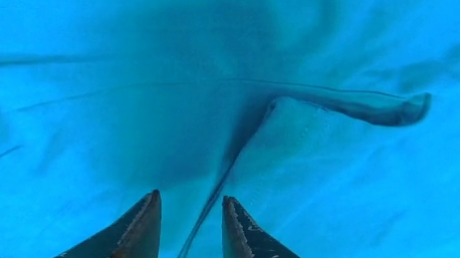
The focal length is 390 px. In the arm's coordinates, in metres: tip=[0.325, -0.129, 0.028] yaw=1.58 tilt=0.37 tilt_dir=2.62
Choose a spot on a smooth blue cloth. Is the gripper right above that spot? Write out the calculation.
Smooth blue cloth: pixel (85, 66)
Going straight down, the gripper lands at: (184, 177)
Gap right in the picture ≈ -0.033 m
Gap up in the picture ≈ 0.050 m
Picture right, in the arm's axes = (cos(yaw), sin(yaw)) = (cos(1.58), sin(1.58)) = (-0.009, 1.000)
Picture up, in the arm's axes = (-sin(yaw), cos(yaw)) = (-1.000, -0.009)
Move = gap right * picture right + gap up * picture up = -0.033 * (-0.009, 1.000) + 0.050 * (-1.000, -0.009) = (-0.050, -0.033) m
New position = tip + move = (0.325, -0.129) + (-0.050, -0.033) = (0.275, -0.162) m
Length of the move = sqrt((-0.050)^2 + (-0.033)^2) = 0.060 m
Lined up (within 0.02 m)? 0.060 >= 0.02, so no
